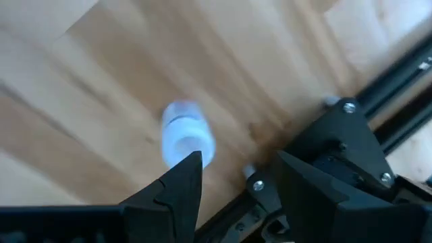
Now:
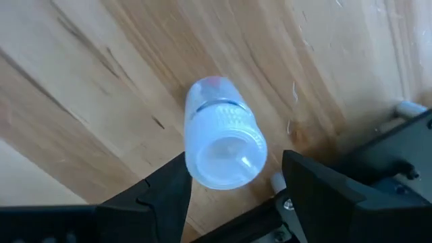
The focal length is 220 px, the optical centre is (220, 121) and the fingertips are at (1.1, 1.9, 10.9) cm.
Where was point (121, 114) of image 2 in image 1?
[118, 136]
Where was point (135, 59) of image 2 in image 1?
[125, 96]
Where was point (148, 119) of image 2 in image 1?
[138, 137]
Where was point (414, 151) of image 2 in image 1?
[338, 130]
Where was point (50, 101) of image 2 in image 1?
[63, 135]
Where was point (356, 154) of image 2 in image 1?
[298, 139]
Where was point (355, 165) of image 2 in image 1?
[299, 148]
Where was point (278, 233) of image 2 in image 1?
[255, 212]
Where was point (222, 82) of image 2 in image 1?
[186, 102]
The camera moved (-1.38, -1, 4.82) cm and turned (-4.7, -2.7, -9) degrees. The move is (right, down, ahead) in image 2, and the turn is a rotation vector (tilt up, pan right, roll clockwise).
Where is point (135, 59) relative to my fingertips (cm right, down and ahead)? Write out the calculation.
Same point in image 1: (125, 96)
Lens distortion: small
Corrected for the turn = (125, 96) rotated by (4.7, 2.7, 9) degrees = (142, 64)
Disparity in x = 142 − 135 = 7 px, too small to triangulate
Estimated depth ≈ 12.0 cm
Right of the camera = (x − centre x) × depth / focal length = (135 − 220) × 12.0 / 220 = -4.6 cm
Down from the camera = (y − centre y) × depth / focal length = (59 − 121) × 12.0 / 220 = -3.4 cm
From the fingertips = (right, down, depth) − fingertips = (-4.6, -3.4, 12.0) − (1.1, 1.9, 10.9) = (-5.7, -5.3, 1.1) cm
Would the fingertips close on that exact spot? no
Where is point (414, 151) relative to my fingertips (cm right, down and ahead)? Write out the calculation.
Same point in image 1: (338, 130)
Lens distortion: small
Corrected for the turn = (338, 130) rotated by (4.7, 2.7, 9) degrees = (350, 132)
Disparity in x = 350 − 414 = -64 px
Pixels from centre = 350 − 220 = 130 px
Depth = (focal length × move right − pixels from centre × move ahead) / disparity = (220 × (-1.38) − 130 × 4.82) / (-64) = (-303.6 − 626.6) / (-64) = -930.2 / (-64) = 14.5 cm
Right of the camera = (x − centre x) × depth / focal length = (414 − 220) × 14.5 / 220 = 12.8 cm
Down from the camera = (y − centre y) × depth / focal length = (151 − 121) × 14.5 / 220 = 2.0 cm
From the fingertips = (right, down, depth) − fingertips = (12.8, 2.0, 14.5) − (1.1, 1.9, 10.9) = (11.7, 0.1, 3.6) cm
Would the fingertips close on that exact spot? no
